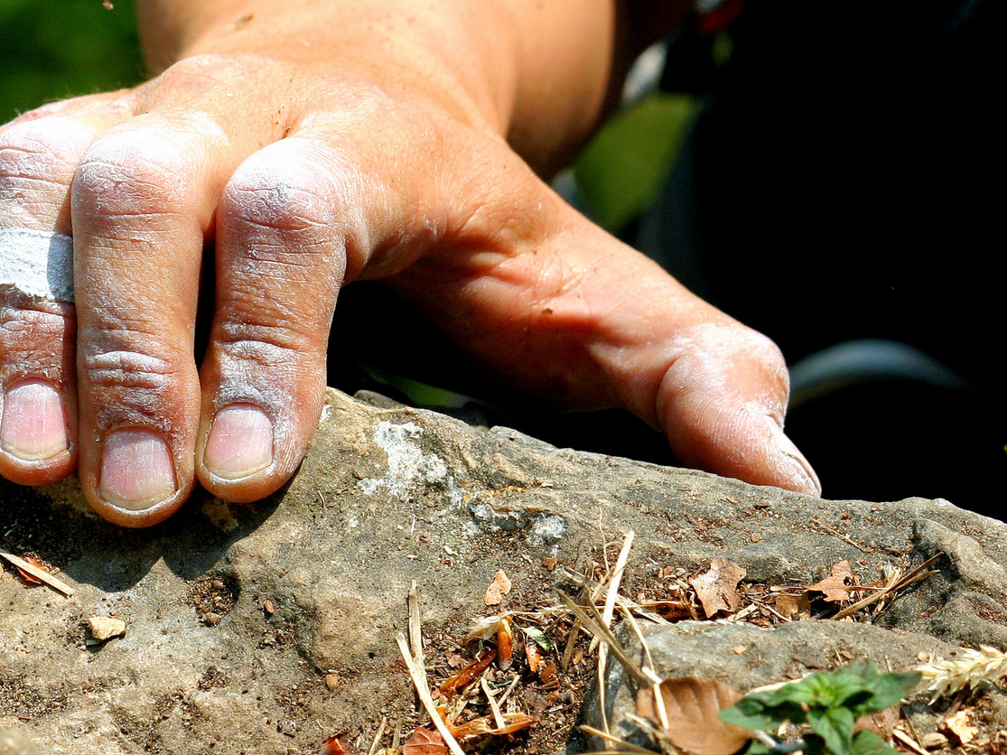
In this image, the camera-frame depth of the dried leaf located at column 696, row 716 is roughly 10 inches.
